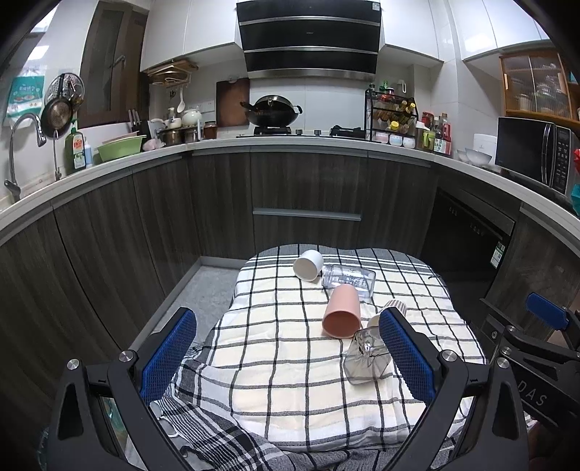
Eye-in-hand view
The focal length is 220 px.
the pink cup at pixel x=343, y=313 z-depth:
399 millimeters
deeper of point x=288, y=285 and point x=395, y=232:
point x=395, y=232
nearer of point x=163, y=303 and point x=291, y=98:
point x=163, y=303
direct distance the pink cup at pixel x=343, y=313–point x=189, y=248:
1147 millimeters
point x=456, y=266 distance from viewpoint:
784 millimeters
